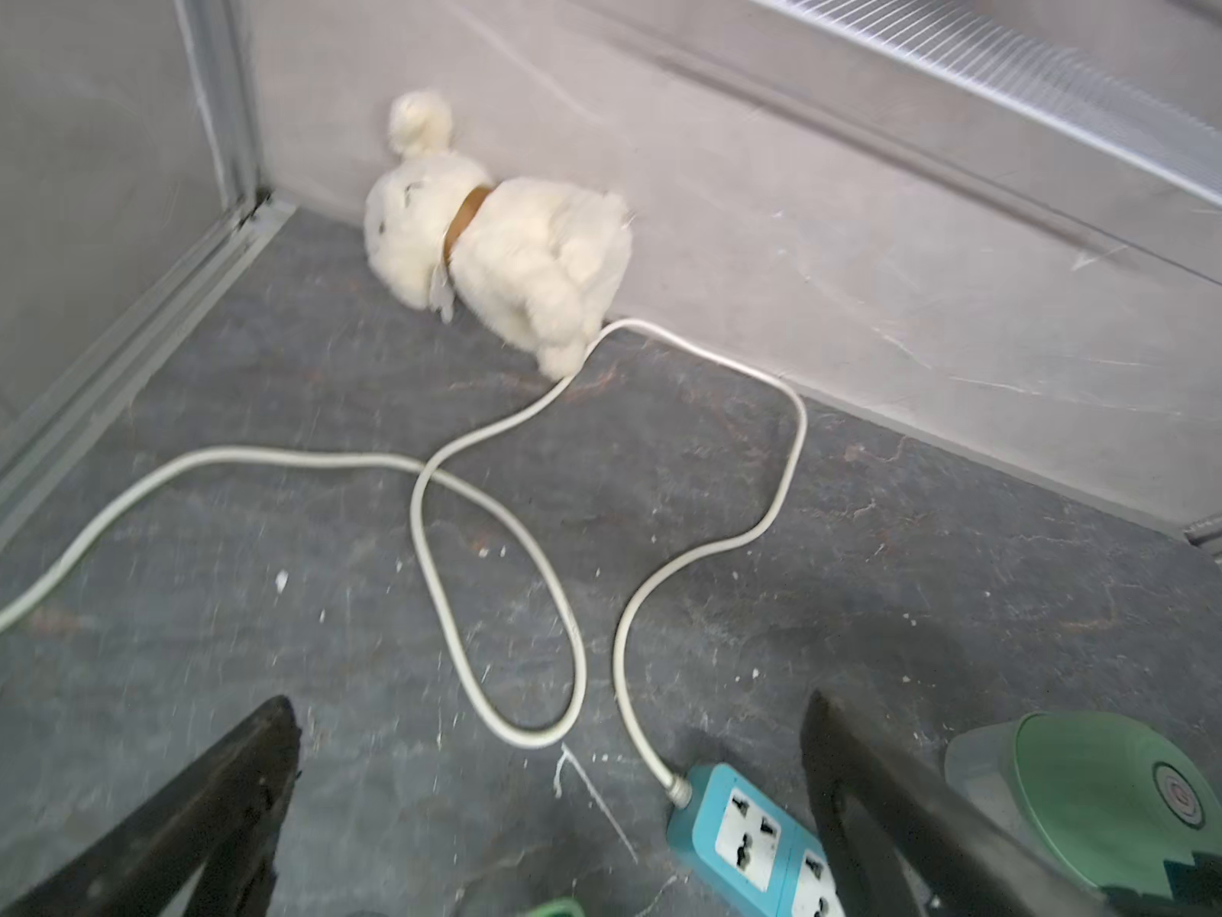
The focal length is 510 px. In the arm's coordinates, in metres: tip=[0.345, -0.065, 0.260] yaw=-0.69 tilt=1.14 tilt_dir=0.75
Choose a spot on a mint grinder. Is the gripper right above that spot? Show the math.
Mint grinder: at (1121, 801)
Where the gripper would land: (429, 814)
Error right in the image ≈ 0.365 m
Error up in the image ≈ 0.003 m
Image right, in the arm's axes = (cos(yaw), sin(yaw)) = (cos(-0.69), sin(-0.69)) = (0.771, -0.637)
Image up, in the arm's axes = (-sin(yaw), cos(yaw)) = (0.637, 0.771)
Move = error right × image right + error up × image up = 0.365 × (0.771, -0.637) + 0.003 × (0.637, 0.771) = (0.283, -0.230) m
Target = tip + move = (0.345, -0.065) + (0.283, -0.230) = (0.628, -0.295) m
Distance to move = √(0.283² + (-0.230)²) = 0.365 m
Lined up (within 0.02 m)? 0.365 ≥ 0.02, so no
